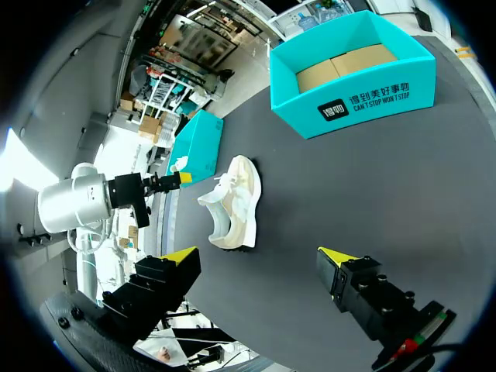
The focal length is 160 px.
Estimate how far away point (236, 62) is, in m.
3.036
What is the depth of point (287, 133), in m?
0.447
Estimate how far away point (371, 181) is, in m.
0.266
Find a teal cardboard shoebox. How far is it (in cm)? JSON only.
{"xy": [349, 77], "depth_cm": 19.2}
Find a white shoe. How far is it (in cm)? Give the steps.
Position in the image: (231, 201)
Edge pixels: (198, 198), (255, 204)
Size in pixels = √((255 − 198)² + (204 − 198)²) = 57 px
Physical size ≈ 15.7 cm
Distance = focal length × physical size ÷ size in pixels = 160 × 15.7 ÷ 57 = 44.1 cm
